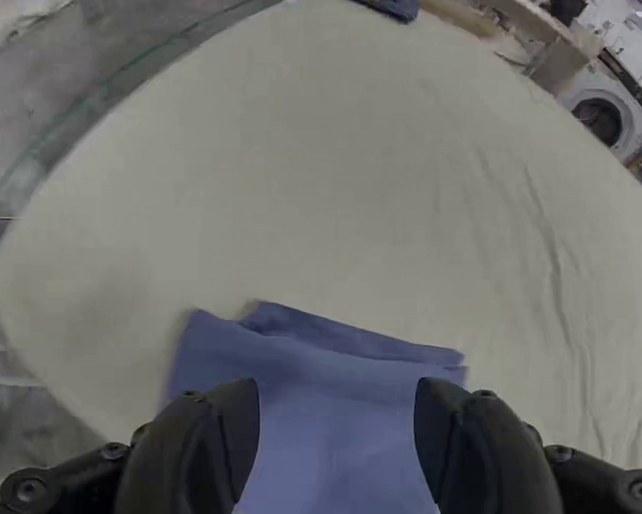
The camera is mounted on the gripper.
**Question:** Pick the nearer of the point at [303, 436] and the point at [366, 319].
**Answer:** the point at [303, 436]

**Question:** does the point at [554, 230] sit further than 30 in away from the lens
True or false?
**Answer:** false

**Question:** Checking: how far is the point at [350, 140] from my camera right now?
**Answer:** 13.9 in

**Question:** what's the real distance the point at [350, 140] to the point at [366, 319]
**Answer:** 8.7 in

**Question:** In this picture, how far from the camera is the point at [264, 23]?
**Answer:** 17.1 in

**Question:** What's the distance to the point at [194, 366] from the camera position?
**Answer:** 8.7 in

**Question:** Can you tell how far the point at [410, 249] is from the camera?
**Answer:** 12.2 in

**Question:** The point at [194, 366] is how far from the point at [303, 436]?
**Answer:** 4.1 in

